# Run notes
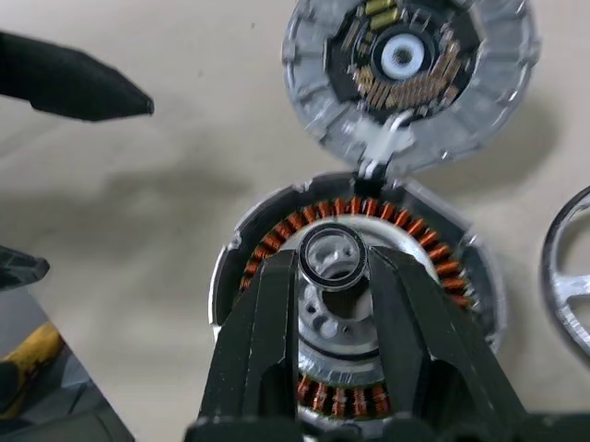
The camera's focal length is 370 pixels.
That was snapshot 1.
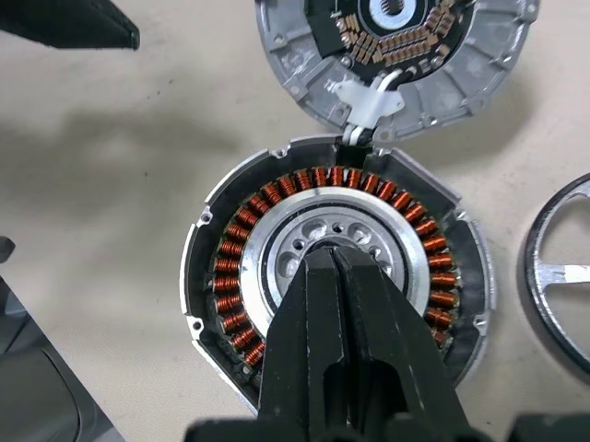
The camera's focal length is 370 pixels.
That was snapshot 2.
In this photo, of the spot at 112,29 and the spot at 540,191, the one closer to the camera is the spot at 112,29.
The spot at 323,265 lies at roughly 3 inches from the camera.
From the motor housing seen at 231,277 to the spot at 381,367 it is 3 inches.
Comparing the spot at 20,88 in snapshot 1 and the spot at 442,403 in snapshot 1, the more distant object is the spot at 20,88 in snapshot 1.
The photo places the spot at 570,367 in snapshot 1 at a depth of 5 inches.
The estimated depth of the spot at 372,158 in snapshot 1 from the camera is 5 inches.
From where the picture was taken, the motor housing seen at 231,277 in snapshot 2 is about 5 inches away.
